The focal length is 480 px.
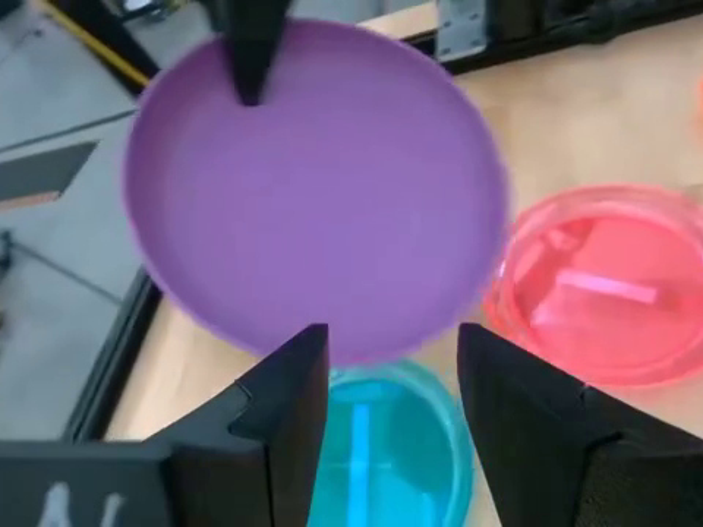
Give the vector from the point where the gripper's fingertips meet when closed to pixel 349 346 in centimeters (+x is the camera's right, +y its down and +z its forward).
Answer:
(-1.2, 1.9, 11.5)

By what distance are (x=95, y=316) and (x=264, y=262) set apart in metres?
2.094

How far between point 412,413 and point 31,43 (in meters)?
6.303

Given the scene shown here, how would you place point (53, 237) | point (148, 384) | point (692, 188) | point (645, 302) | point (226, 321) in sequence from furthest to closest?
1. point (53, 237)
2. point (148, 384)
3. point (692, 188)
4. point (645, 302)
5. point (226, 321)

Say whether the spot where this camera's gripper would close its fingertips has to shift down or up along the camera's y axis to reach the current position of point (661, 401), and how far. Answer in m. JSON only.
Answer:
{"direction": "down", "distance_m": 0.058}

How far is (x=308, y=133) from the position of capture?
265 mm

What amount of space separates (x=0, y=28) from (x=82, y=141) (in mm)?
3612

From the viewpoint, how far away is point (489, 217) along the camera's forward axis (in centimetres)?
26.5

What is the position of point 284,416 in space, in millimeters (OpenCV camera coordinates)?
(-9, 21, 64)

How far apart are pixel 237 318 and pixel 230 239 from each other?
1.62 inches

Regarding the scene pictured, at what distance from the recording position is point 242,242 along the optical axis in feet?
0.787

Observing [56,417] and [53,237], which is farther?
[53,237]

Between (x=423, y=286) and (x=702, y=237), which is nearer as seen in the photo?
(x=423, y=286)

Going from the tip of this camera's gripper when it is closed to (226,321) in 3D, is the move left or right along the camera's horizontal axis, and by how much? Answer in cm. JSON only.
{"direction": "left", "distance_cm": 7.0}

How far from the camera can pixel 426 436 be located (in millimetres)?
302

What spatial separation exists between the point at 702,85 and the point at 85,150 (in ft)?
11.132

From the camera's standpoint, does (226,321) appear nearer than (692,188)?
Yes

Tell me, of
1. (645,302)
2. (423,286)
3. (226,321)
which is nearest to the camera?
(226,321)

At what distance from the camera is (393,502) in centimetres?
28.7

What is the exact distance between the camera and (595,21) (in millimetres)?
452

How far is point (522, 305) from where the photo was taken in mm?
329

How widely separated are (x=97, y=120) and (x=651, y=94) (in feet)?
11.771

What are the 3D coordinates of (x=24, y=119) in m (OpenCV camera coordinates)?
(-2.638, -1.162, 3.815)

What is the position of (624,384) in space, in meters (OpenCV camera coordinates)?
(0.161, 0.071, 0.276)

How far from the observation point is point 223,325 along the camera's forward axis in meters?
0.221

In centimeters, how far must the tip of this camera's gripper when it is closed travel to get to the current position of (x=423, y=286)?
13.8

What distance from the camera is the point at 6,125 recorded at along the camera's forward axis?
3.908m
